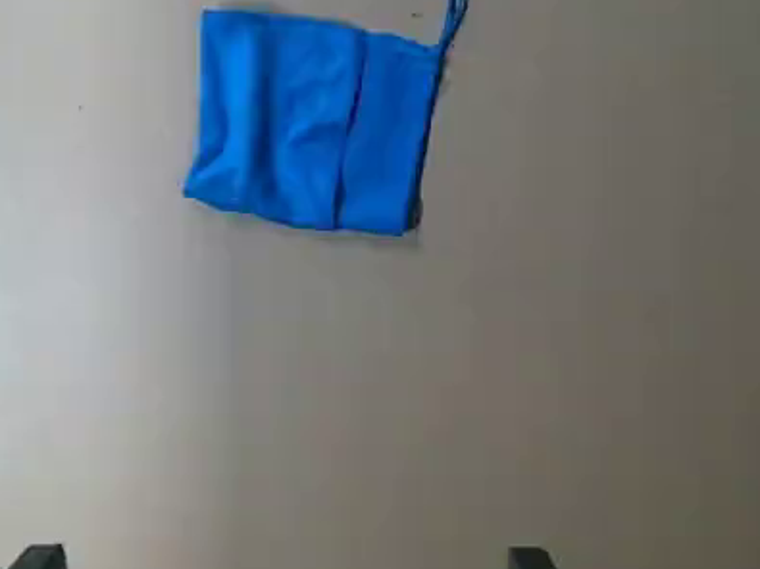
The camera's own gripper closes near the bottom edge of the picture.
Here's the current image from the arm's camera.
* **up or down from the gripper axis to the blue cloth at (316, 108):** up
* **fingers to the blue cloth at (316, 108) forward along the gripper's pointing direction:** 0.412 metres
